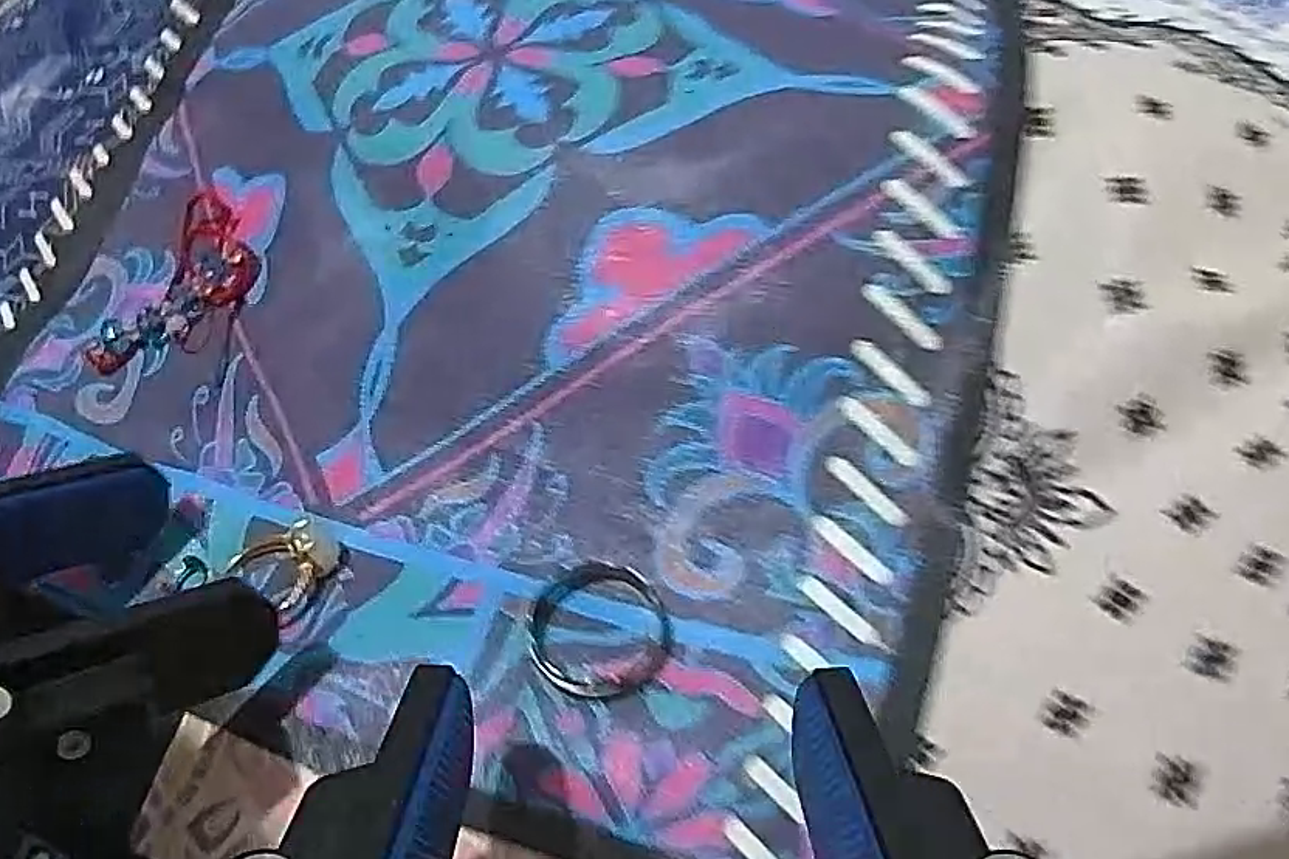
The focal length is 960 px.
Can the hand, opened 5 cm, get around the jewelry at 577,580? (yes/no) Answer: Yes
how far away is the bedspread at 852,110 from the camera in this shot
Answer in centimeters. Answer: 16.3
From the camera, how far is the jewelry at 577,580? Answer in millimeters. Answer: 154
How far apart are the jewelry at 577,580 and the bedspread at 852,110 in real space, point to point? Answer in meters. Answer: 0.097
